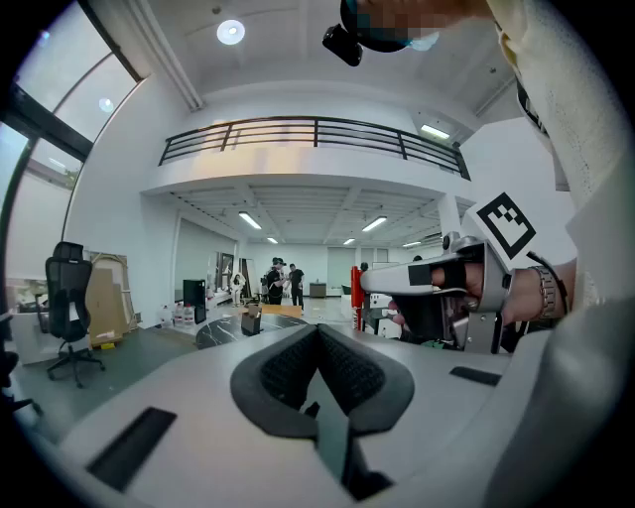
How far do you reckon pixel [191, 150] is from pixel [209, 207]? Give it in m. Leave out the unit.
1.26

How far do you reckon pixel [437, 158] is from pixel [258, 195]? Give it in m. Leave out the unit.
4.09

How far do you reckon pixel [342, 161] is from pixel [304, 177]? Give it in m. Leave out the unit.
0.68

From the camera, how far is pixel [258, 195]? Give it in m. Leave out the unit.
2.53

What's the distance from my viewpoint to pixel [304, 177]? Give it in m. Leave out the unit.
2.06

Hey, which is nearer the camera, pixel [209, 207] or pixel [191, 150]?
pixel [191, 150]

